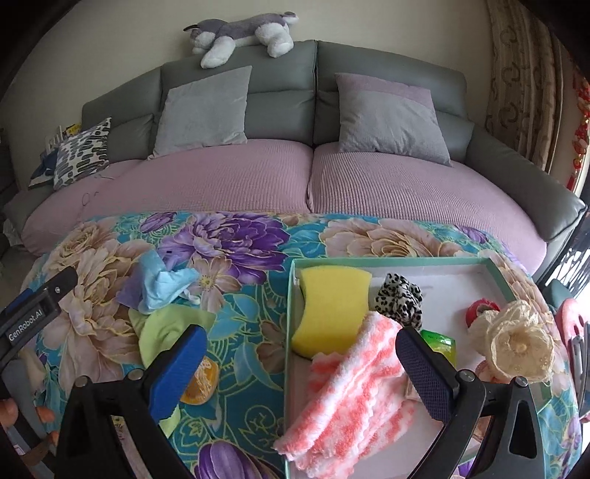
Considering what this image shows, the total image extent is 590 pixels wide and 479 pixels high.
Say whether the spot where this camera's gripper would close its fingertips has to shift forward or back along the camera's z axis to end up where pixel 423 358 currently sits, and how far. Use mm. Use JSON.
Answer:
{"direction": "back", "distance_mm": 52}

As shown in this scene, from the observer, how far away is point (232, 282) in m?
0.264

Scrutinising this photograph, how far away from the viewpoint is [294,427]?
4.33 inches

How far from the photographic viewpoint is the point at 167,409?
0.062 meters

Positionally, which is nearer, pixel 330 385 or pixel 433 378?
pixel 433 378

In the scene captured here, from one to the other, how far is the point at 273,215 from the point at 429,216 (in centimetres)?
30.6

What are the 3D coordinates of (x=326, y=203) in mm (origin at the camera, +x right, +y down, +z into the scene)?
(56, -116, 453)

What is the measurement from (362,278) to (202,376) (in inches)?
7.06

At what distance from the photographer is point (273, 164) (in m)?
0.547

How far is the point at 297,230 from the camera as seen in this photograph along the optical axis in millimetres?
335

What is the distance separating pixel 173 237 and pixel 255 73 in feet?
2.726

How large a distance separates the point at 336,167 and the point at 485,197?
0.449 m

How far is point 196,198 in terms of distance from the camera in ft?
1.392

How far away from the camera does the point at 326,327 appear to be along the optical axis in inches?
7.40

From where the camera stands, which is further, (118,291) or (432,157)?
(432,157)

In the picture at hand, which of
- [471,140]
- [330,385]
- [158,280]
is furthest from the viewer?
[471,140]

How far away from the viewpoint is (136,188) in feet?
1.583

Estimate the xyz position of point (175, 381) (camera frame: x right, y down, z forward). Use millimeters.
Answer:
(-50, 49, 73)

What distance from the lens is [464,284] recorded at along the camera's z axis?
0.819ft

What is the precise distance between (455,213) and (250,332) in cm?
46.6

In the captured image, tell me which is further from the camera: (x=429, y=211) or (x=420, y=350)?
(x=429, y=211)

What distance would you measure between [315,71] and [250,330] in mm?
1059

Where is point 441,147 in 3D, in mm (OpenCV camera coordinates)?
(493, -389, 599)

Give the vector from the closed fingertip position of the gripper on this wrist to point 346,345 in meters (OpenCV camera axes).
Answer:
(0.037, 0.033, 0.044)

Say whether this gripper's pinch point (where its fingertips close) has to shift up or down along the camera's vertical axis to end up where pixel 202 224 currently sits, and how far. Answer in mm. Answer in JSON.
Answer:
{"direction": "up", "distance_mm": 97}

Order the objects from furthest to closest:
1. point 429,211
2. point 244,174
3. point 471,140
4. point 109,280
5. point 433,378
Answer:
1. point 471,140
2. point 244,174
3. point 429,211
4. point 109,280
5. point 433,378

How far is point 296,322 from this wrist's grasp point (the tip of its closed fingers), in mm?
78
